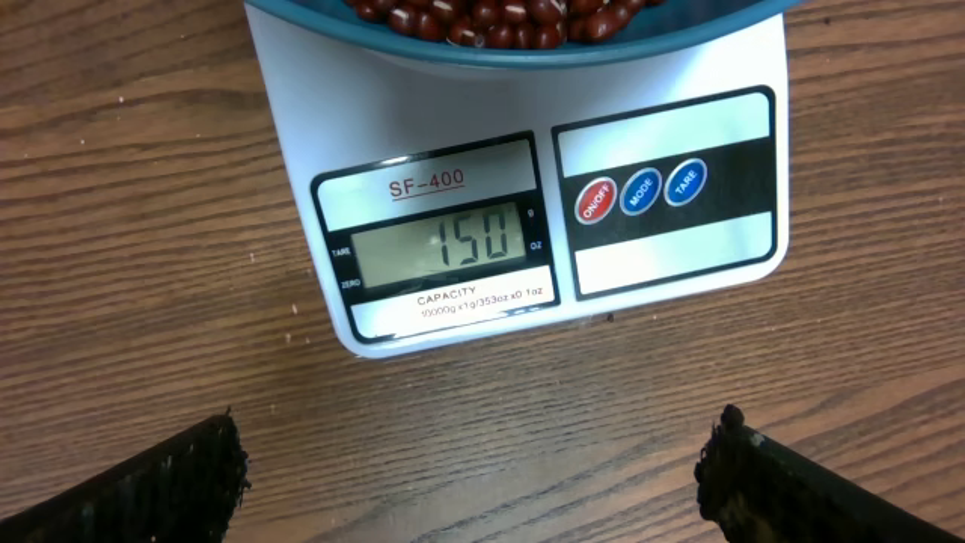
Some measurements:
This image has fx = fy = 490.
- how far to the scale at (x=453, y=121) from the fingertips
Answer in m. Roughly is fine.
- Around 0.09 meters, I'd say.
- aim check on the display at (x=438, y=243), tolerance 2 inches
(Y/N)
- Y
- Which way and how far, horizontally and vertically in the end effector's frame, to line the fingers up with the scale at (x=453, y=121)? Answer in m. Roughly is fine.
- You'd move 0.01 meters to the left and 0.05 meters up.
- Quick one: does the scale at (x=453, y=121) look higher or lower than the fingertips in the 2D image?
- The scale at (x=453, y=121) is higher in the 2D image.
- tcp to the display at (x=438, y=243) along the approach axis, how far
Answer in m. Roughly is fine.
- The display at (x=438, y=243): 0.07 meters.
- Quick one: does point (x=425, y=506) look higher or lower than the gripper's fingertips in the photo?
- Point (x=425, y=506) is lower in the photo.
